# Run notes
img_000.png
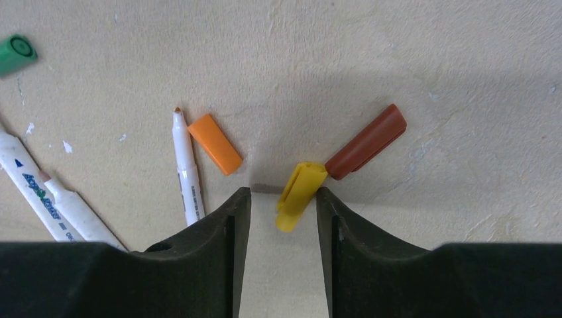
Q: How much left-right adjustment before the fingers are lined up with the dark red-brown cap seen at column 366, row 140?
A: Maybe 0.037 m to the right.
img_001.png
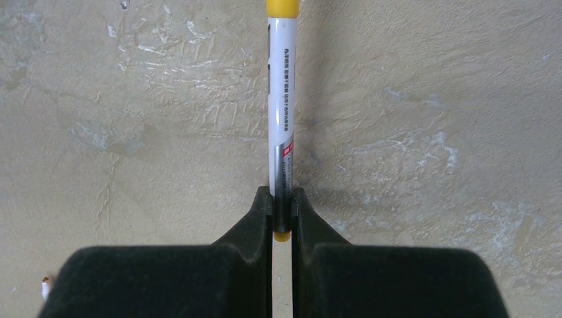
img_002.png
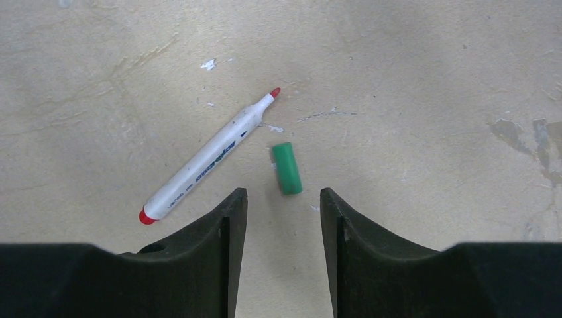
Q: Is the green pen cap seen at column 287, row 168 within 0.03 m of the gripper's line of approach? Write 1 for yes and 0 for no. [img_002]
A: 1
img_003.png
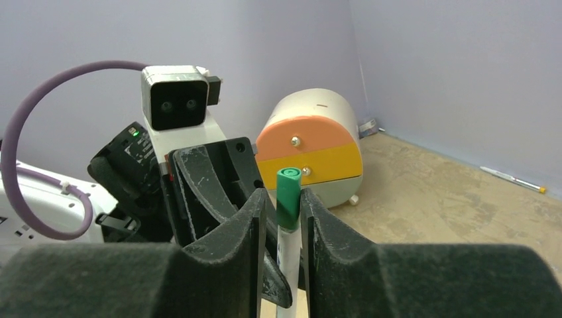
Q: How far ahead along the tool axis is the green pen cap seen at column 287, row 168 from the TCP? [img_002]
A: About 0.025 m along the axis.
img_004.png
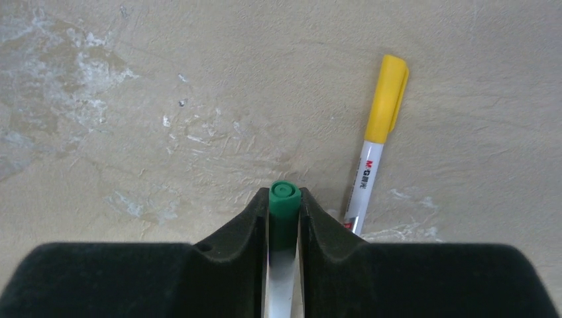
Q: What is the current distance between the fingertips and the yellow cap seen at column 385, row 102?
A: 0.068 m, roughly.
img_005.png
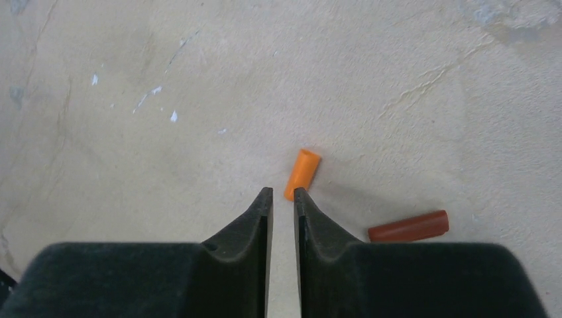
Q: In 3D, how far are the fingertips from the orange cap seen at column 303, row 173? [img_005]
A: Around 0.023 m to the orange cap seen at column 303, row 173.
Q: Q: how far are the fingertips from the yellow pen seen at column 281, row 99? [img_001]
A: I estimate 0.058 m.
